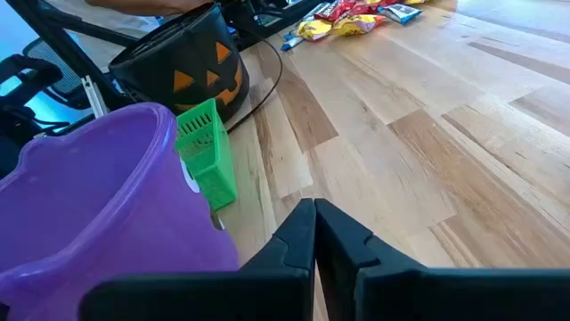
Prompt: Which way should a virtual pan shift the view, left or right, so that the black bucket @ (181,68) drifts toward the edge?
Response: Right

Prompt: Pushed sideways the long way to the frame's border, which border does the black bucket @ (181,68) hit, left or right?
Response: Right

